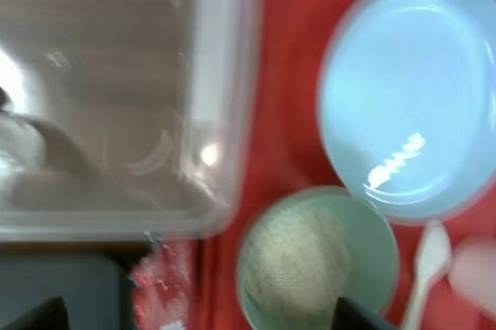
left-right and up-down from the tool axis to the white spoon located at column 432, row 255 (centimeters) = right 20.5, then down 11.3
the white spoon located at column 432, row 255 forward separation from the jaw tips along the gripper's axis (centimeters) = 17.9
